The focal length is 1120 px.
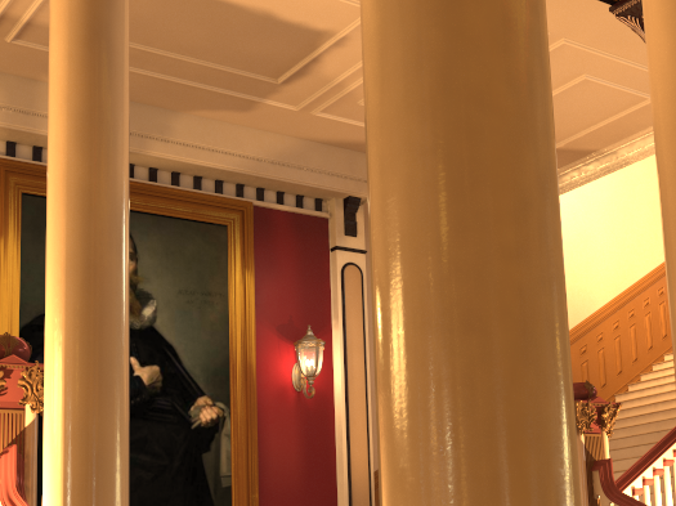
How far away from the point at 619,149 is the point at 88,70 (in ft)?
25.9

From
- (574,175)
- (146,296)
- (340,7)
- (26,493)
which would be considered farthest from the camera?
(574,175)

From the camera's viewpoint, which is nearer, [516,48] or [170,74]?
[516,48]

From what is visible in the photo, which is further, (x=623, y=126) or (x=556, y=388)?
(x=623, y=126)

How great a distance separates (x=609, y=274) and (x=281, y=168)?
5.31m

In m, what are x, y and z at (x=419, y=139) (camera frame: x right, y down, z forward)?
(0.14, -0.19, 1.94)

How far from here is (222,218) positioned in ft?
36.5

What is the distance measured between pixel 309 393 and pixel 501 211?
9.43 meters

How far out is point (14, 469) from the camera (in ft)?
18.5

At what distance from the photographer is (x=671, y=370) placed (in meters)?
13.8

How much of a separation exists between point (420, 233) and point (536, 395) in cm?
34

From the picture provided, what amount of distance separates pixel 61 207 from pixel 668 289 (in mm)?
3188

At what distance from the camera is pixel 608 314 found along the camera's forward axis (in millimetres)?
14214

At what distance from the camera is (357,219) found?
39.2 ft

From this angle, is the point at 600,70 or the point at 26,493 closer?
the point at 26,493

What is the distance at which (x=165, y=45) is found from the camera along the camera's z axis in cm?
952

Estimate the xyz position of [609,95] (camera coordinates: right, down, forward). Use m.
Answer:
(2.58, -1.49, 10.66)

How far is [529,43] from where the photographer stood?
6.62 ft

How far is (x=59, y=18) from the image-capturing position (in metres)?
5.29

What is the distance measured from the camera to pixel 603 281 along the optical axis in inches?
565

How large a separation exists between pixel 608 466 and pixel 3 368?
4326mm

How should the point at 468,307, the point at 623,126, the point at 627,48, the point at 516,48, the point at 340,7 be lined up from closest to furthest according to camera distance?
the point at 468,307, the point at 516,48, the point at 340,7, the point at 627,48, the point at 623,126

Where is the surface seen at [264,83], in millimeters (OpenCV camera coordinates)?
(-640, -1482, 10225)
